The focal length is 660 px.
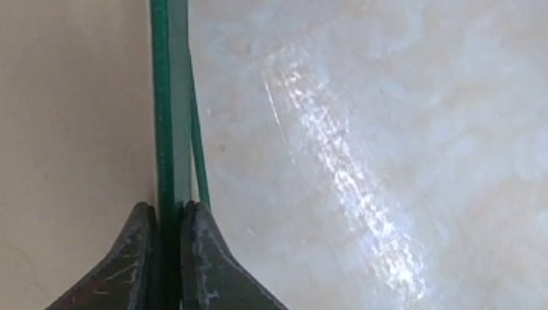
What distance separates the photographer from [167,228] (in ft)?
0.425

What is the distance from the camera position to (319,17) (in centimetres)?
26.5

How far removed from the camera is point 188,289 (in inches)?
3.76

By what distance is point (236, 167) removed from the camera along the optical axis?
0.865 feet

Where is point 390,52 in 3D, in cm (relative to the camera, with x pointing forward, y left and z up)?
(27.0, -4.6, 4.1)

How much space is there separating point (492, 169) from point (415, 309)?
0.065 metres

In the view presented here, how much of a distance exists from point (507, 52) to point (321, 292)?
0.403 ft

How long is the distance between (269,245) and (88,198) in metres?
0.128

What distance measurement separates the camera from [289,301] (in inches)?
10.73

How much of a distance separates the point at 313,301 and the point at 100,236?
13.9 centimetres

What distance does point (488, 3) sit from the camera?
273mm

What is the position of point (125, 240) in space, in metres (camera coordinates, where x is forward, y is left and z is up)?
(0.115, 0.027, -0.015)

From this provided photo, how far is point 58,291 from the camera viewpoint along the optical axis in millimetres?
156

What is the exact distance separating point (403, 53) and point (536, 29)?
5.5cm

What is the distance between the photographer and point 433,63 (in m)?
0.272

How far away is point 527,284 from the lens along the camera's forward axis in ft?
0.934

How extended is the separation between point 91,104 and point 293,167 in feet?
0.436

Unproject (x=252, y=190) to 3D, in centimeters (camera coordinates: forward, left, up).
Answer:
(26.6, 0.9, -1.4)
